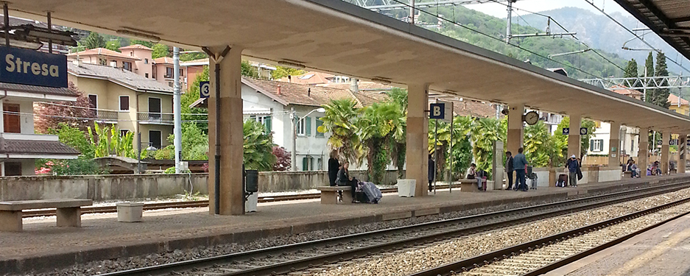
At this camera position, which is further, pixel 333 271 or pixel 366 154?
pixel 366 154

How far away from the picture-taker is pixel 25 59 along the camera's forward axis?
11832 mm

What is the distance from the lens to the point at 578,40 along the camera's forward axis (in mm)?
33345

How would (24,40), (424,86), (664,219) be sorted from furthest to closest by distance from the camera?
(424,86)
(664,219)
(24,40)

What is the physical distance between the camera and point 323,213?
16.9 metres

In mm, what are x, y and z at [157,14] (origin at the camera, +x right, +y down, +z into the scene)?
(-3443, -2278, 13077)

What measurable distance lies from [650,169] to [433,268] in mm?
53389

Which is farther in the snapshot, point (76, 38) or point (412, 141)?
point (412, 141)

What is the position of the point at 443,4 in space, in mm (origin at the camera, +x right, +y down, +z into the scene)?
(3908, -5300, 27769)

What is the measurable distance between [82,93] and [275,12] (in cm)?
3915

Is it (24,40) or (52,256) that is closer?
(52,256)

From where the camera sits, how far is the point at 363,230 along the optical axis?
15.6 metres

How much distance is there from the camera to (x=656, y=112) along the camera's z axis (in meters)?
40.5

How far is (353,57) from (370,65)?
1.57 metres

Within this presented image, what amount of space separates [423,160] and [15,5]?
14715 millimetres

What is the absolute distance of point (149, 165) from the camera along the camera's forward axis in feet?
122

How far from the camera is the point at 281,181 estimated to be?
3015 cm

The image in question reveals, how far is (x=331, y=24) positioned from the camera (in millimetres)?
14854

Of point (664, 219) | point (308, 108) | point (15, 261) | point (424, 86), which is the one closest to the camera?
point (15, 261)

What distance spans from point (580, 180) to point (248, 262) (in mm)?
31863

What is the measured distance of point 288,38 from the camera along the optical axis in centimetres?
1588

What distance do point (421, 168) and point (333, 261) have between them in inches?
523

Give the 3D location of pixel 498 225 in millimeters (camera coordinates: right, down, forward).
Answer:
(3703, 2107, 16742)
